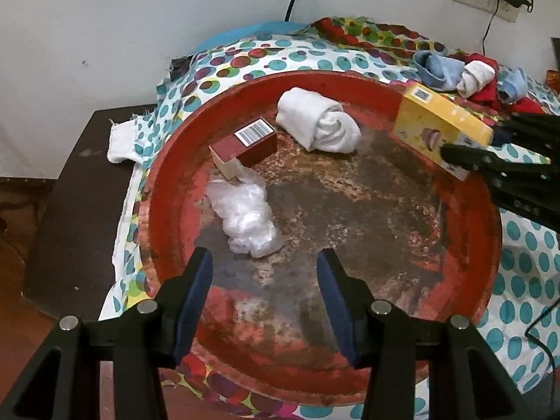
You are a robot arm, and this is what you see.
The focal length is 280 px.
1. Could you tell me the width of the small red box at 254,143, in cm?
3.7cm
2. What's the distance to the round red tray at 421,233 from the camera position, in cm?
22.2cm
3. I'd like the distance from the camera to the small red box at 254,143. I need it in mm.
259mm
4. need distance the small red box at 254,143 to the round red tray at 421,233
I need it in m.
0.181m
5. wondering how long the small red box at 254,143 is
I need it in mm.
67mm
